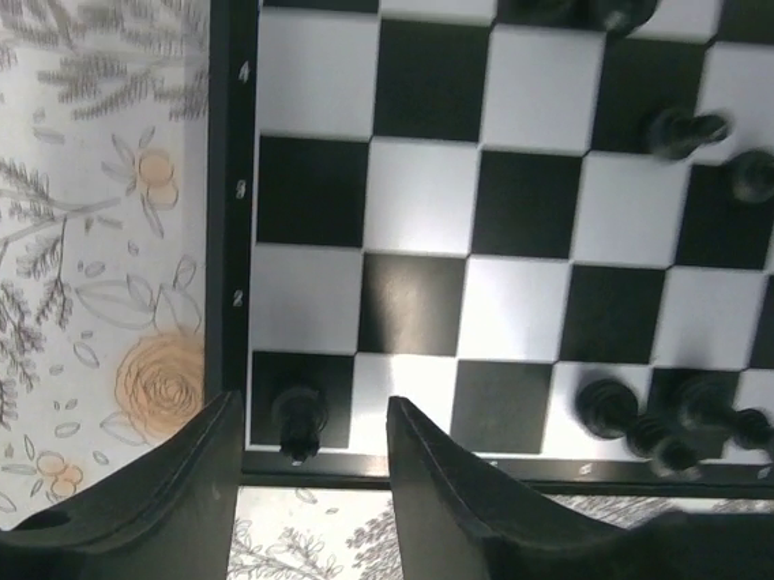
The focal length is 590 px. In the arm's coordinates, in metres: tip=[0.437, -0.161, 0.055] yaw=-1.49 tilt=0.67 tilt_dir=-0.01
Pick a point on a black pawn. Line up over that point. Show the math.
Black pawn: at (677, 132)
Spot straight below the gripper: (311, 371)
Error right in the image ≈ 0.101 m
Error up in the image ≈ 0.070 m
Image right, in the arm's axes = (cos(yaw), sin(yaw)) = (cos(-1.49), sin(-1.49)) = (0.081, -0.997)
Image up, in the arm's axes = (-sin(yaw), cos(yaw)) = (0.997, 0.081)
Move = error right * image right + error up * image up = 0.101 * (0.081, -0.997) + 0.070 * (0.997, 0.081) = (0.078, -0.095) m
Goal = tip + move = (0.437, -0.161) + (0.078, -0.095) = (0.515, -0.256) m
Distance to move = sqrt(0.078^2 + (-0.095)^2) = 0.123 m
Lined up before the move (within 0.02 m)? 0.123 >= 0.02, so no
